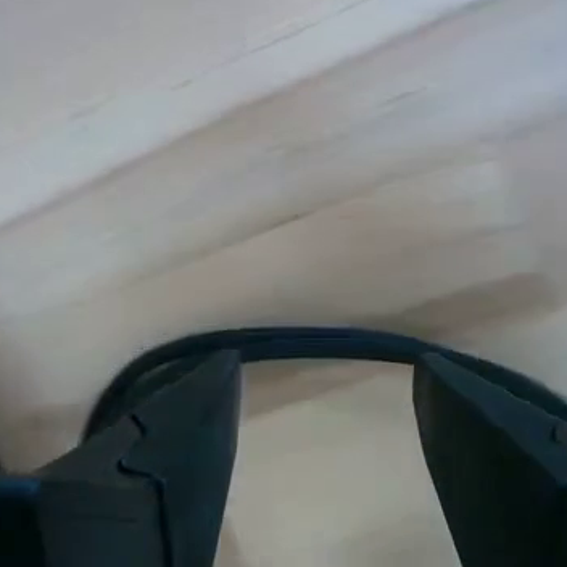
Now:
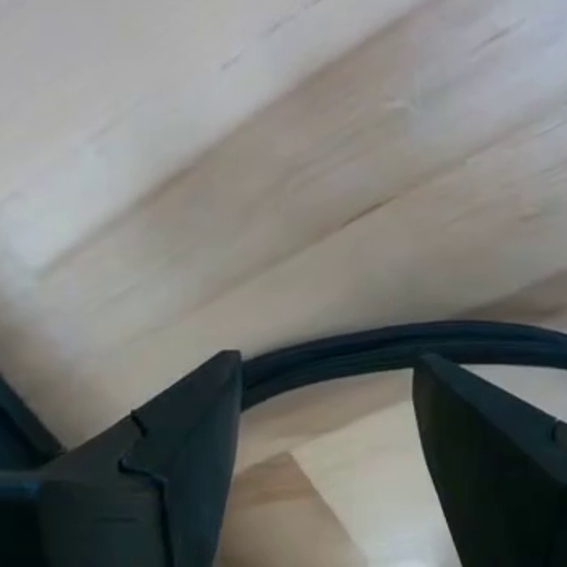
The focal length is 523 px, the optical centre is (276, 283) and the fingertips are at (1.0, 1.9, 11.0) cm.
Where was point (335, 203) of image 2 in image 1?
[267, 207]
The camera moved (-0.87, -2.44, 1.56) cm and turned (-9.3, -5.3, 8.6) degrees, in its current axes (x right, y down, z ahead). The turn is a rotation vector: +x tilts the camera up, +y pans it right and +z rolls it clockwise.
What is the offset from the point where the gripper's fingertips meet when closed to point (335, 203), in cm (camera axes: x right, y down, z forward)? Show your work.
Same point in image 1: (267, 207)
Lens distortion: small
Without the rotation = (267, 207) rotated by (9.3, 5.3, -8.6) degrees = (298, 116)
Disparity in y = 116 − 203 = -87 px
Pixels from centre = 116 − 283 = -167 px
Depth = (focal length × move down − pixels from centre × move ahead) ÷ disparity = (523 × (-2.44) − (-167) × 1.56) ÷ (-87) = (-1276.12 − (-260.52)) ÷ (-87) = -1015.6 ÷ (-87) = 11.7 cm
Right of the camera = (x − centre x) × depth ÷ focal length = (335 − 276) × 11.7 ÷ 523 = 1.3 cm
Down from the camera = (y − centre y) × depth ÷ focal length = (203 − 283) × 11.7 ÷ 523 = -1.8 cm
Offset = (right, down, depth) − fingertips = (1.3, -1.8, 11.7) − (1.0, 1.9, 11.0) = (0.3, -3.7, 0.7) cm
Is that point where the fingertips would close? no
